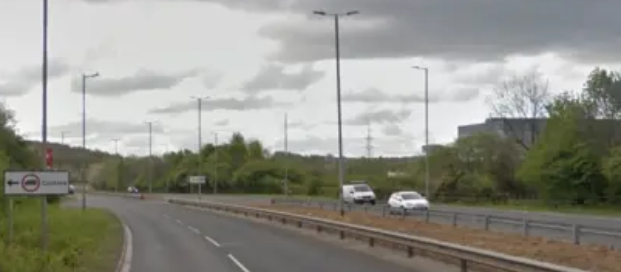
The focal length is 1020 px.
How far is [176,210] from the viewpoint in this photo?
7736 cm

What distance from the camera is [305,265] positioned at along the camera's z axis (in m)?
26.6

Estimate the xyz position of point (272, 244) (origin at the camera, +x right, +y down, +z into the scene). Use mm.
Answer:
(-1339, 3837, 35884)

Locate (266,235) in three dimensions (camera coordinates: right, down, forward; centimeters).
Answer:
(-183, 414, 4225)

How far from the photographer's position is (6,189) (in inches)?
1002

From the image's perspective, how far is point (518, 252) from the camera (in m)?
28.2

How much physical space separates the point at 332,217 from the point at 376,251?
63.9 ft

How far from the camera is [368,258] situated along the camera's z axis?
93.6ft

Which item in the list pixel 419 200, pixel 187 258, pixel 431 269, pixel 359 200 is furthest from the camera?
pixel 359 200

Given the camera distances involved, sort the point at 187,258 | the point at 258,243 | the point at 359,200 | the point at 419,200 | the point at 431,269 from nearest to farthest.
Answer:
1. the point at 431,269
2. the point at 187,258
3. the point at 258,243
4. the point at 419,200
5. the point at 359,200

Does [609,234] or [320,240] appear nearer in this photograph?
[609,234]

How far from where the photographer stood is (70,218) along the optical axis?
48643 mm

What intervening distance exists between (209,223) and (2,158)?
37.9 feet

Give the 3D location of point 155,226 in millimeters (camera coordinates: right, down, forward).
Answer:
(-8105, 4720, 52835)

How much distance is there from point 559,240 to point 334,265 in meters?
9.87

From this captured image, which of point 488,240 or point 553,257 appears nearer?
point 553,257

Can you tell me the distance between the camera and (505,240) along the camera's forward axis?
110 feet

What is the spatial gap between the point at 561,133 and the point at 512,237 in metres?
46.5

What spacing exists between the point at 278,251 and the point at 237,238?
8.11 meters

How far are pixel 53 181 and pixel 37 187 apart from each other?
41 cm

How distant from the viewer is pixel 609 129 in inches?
3083

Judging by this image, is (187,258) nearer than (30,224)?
Yes

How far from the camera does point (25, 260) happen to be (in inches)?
904
